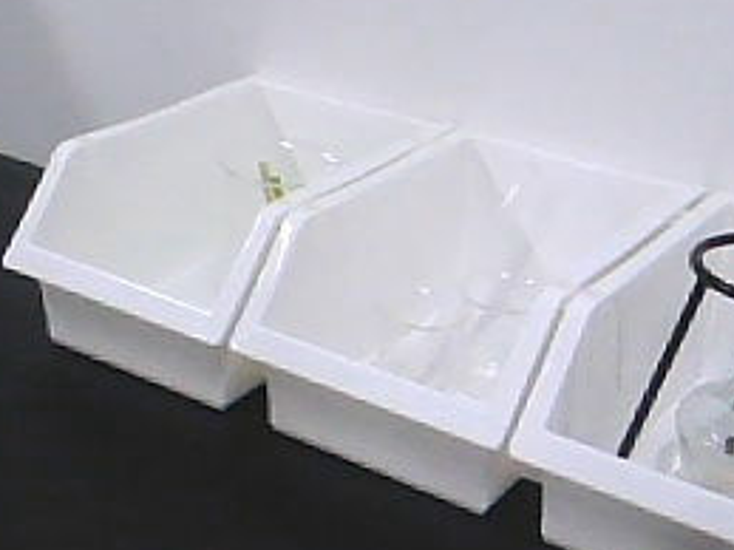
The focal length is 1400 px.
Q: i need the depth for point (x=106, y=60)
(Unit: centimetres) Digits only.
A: 99.7
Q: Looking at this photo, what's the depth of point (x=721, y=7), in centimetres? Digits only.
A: 75.4
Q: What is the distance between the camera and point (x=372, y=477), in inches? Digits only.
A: 27.5
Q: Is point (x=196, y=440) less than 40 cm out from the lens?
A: nope
